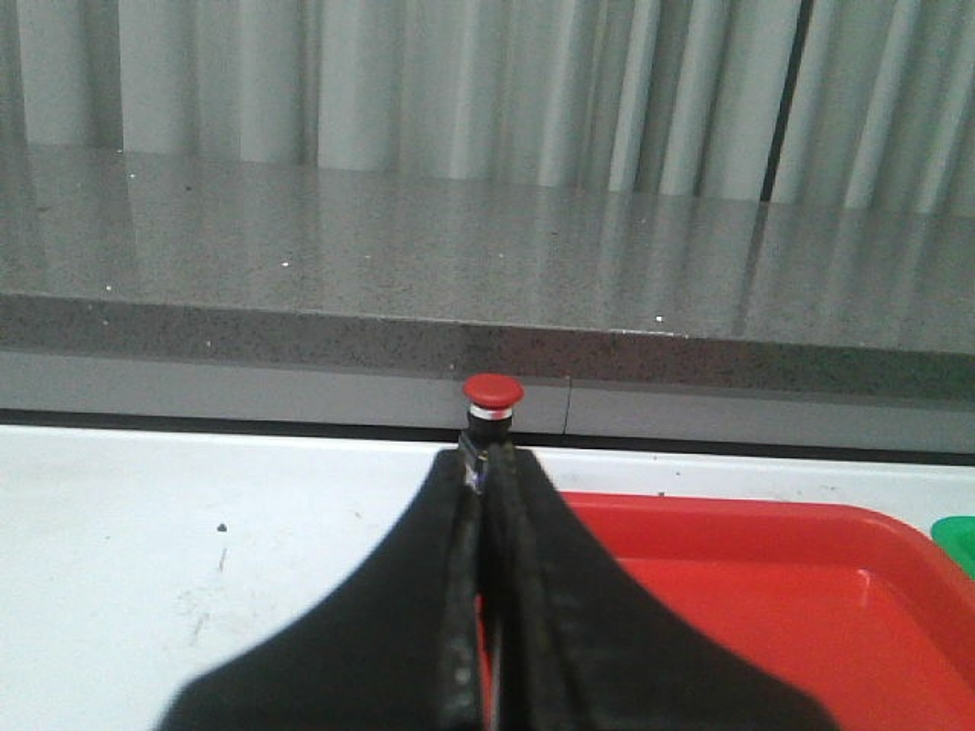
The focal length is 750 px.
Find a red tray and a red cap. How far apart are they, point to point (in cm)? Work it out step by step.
Red tray: at (831, 594), depth ≈ 41.6 cm
Red cap: at (489, 389), depth ≈ 46.3 cm
Offset across the image ≈ 21.8 cm
Depth offset = 46.3 - 41.6 = 4.7 cm
Total distance = √(offset across the image² + depth offset²) = √(21.8² + 4.7²) = 22.3 cm
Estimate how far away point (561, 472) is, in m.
0.524
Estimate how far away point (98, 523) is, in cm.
43.1
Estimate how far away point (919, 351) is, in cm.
53.7
